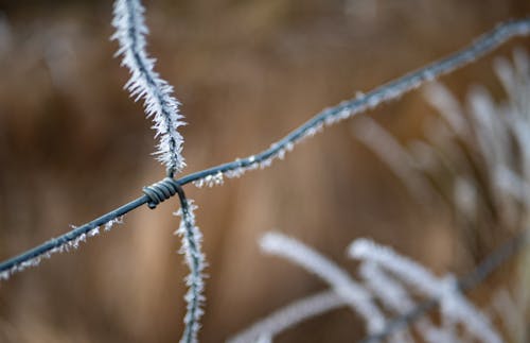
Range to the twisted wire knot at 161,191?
It's about 29.0 centimeters away.

